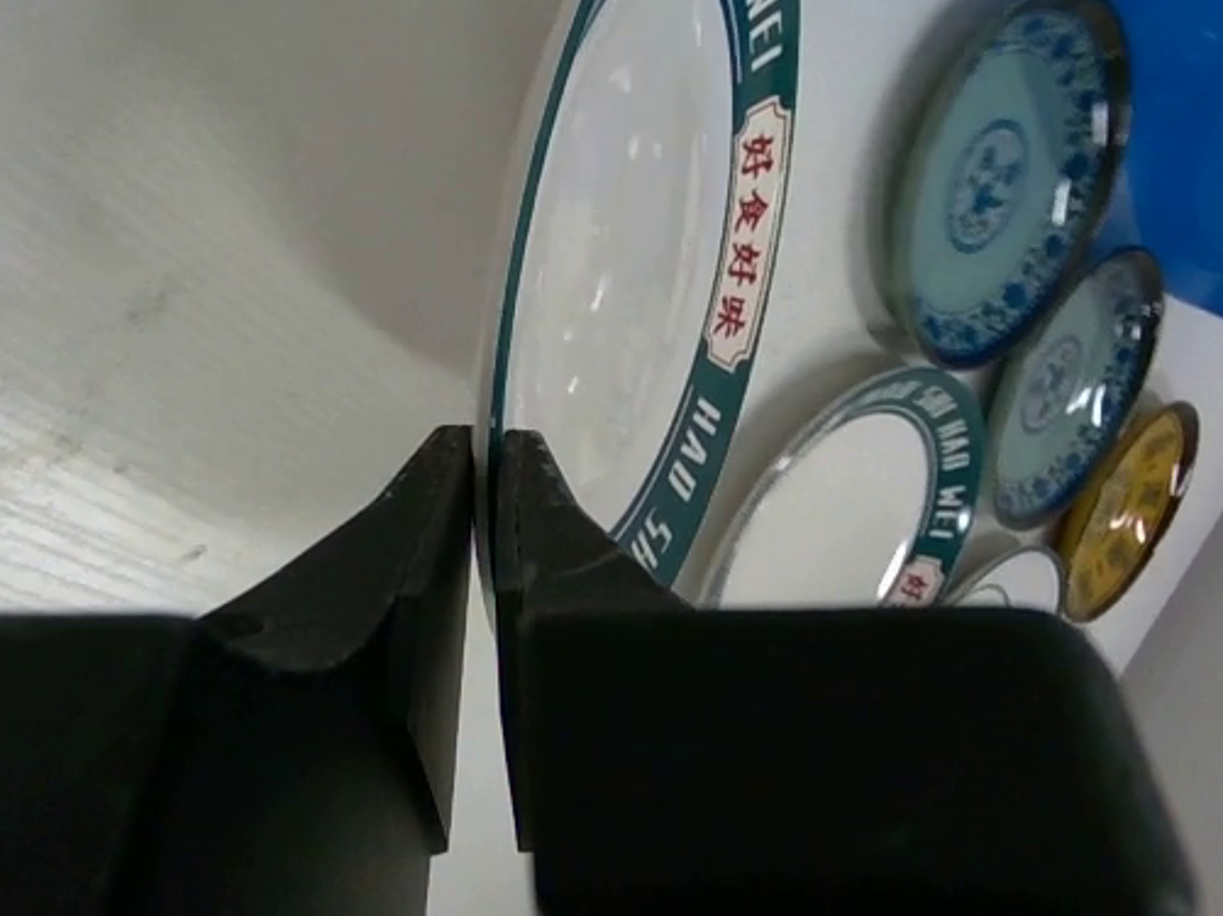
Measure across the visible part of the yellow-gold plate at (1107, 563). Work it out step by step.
Real size ≈ 14.5 cm
Edge pixels: (1067, 598), (1193, 408)
Size in pixels = √((1193 - 1067)² + (598 - 408)²) = 228 px
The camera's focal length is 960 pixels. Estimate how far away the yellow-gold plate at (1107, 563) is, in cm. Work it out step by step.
Distance = focal length · real size / size in pixels = 960 · 14.5 / 228 = 61.1 cm
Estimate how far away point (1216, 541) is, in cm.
79.2
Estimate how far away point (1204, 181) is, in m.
0.41
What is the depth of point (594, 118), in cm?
18.7
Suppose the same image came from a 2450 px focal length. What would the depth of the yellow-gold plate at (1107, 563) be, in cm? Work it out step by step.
Distance = focal length · real size / size in pixels = 2450 · 14.5 / 228 = 155.8 cm
